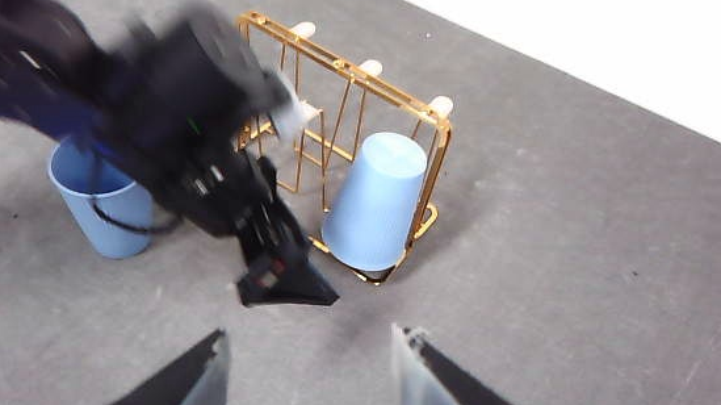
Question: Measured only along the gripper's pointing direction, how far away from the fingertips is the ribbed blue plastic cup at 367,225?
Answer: 36.1 cm

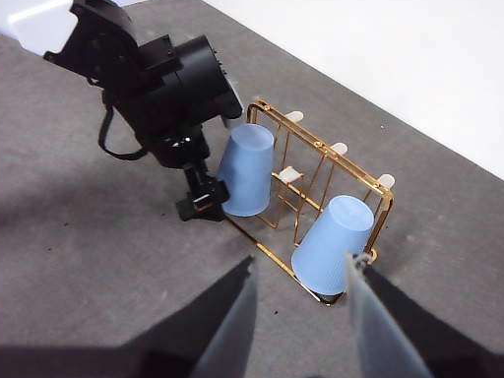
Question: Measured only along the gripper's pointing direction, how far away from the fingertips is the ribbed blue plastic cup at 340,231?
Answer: 32.3 cm

